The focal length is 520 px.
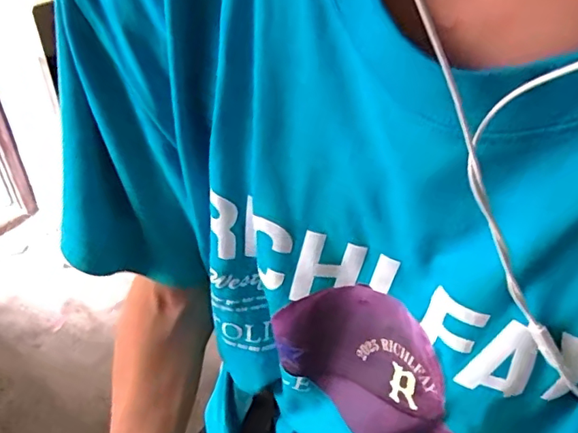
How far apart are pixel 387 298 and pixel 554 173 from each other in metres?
0.109

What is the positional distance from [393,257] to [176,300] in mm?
204

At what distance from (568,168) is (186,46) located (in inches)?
6.83

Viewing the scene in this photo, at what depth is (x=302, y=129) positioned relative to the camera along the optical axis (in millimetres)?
237

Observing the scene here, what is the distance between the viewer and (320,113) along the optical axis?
23.0 centimetres

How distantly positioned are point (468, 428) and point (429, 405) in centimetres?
2.5

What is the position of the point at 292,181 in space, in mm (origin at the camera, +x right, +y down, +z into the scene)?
(1, -16, 254)

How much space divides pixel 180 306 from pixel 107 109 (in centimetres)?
16.8

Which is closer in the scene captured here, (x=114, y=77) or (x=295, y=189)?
(x=295, y=189)

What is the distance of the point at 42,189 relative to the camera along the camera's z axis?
2021 mm

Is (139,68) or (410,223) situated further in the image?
(139,68)

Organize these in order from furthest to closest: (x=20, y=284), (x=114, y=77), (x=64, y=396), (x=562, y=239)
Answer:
(x=20, y=284), (x=64, y=396), (x=114, y=77), (x=562, y=239)

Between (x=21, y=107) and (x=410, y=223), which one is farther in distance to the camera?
(x=21, y=107)

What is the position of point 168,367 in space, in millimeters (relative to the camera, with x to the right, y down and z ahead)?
(-98, 123, 404)

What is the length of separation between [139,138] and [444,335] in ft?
0.675

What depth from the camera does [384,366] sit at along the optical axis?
289 mm

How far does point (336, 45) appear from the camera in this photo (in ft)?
0.695

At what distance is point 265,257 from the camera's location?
0.284 meters

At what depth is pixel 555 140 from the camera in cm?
18.9

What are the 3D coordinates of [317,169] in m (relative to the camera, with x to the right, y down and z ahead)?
(0.013, -0.021, 0.246)

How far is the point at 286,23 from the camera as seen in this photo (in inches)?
8.53

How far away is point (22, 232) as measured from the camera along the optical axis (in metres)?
1.945

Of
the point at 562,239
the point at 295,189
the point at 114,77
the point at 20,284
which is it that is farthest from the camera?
the point at 20,284
